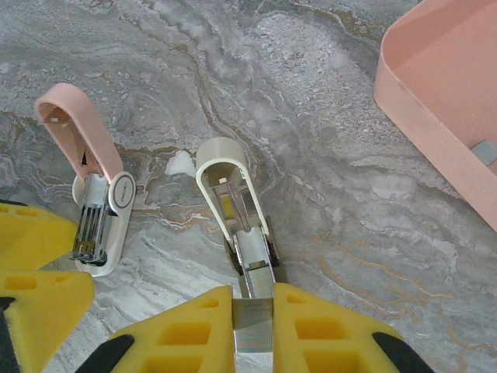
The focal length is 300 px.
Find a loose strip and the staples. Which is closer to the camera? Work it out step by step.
Loose strip: at (483, 151), depth ≈ 17.0 cm
Staples: at (252, 335), depth ≈ 9.6 cm
Comparison: 9.6 < 17.0
Answer: staples
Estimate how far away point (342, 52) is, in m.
0.20
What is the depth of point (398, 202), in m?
0.18
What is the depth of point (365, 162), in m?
0.18
